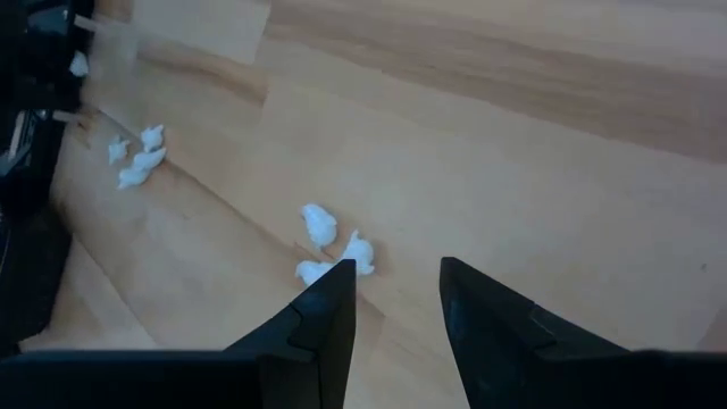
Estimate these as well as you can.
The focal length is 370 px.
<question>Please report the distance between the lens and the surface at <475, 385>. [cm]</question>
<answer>8.1 cm</answer>
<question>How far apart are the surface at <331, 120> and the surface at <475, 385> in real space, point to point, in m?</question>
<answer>0.163 m</answer>
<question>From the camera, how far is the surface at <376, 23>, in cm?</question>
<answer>19.8 cm</answer>
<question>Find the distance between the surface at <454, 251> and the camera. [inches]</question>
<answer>6.5 in</answer>
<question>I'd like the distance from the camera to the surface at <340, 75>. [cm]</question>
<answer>20.9 cm</answer>
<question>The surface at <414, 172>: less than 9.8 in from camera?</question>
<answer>yes</answer>
